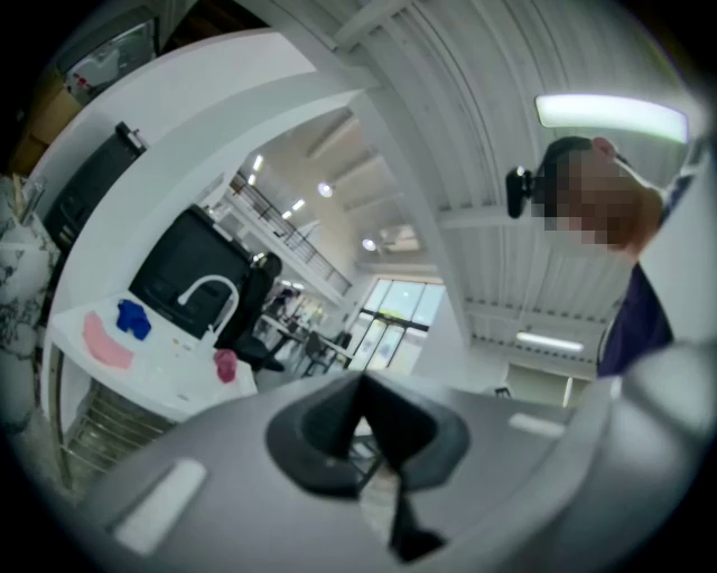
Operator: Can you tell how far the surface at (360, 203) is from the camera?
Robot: 5.72 m
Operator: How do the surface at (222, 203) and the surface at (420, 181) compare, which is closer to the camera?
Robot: The surface at (420, 181)
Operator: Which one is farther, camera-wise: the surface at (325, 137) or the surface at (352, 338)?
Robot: The surface at (352, 338)
